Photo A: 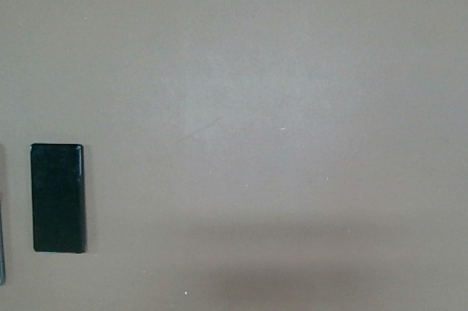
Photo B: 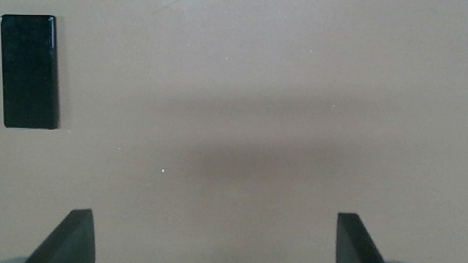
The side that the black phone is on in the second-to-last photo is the left.
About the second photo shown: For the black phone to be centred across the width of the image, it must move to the right.
